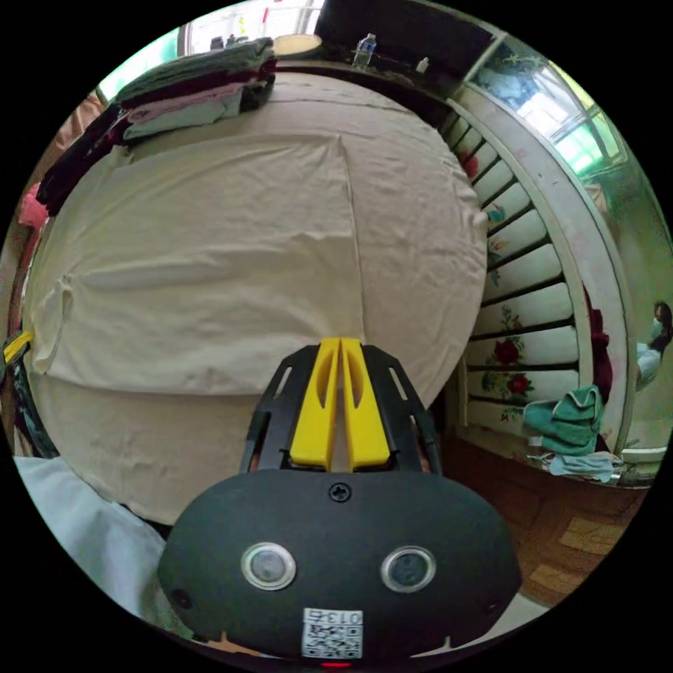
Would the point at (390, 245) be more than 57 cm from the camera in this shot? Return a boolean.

False

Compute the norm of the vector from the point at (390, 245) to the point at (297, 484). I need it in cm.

Roughly 31.0 cm

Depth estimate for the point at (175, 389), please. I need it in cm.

Roughly 18.8 cm

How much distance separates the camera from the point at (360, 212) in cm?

Roughly 27.0 cm

